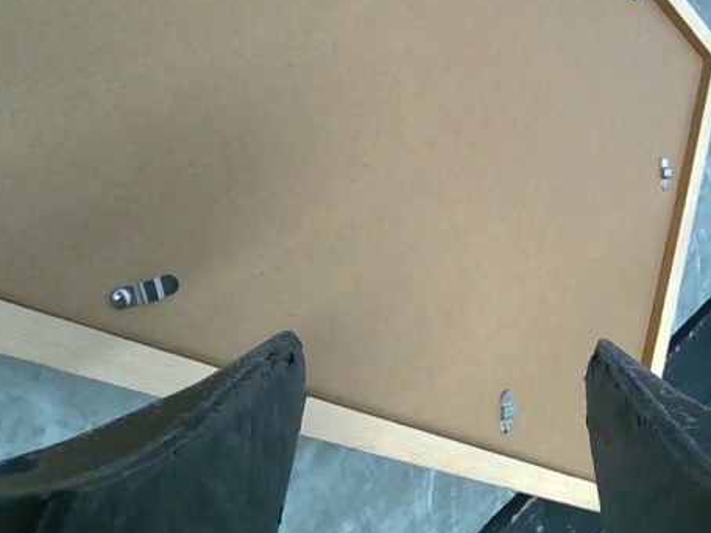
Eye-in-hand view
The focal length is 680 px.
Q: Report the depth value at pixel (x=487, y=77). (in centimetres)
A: 33 centimetres
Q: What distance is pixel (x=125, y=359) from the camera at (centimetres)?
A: 23 centimetres
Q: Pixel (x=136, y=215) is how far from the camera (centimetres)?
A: 24 centimetres
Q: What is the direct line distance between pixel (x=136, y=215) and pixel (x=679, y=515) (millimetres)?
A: 206 millimetres
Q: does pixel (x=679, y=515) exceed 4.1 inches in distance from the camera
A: no
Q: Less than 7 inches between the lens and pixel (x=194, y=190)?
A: no
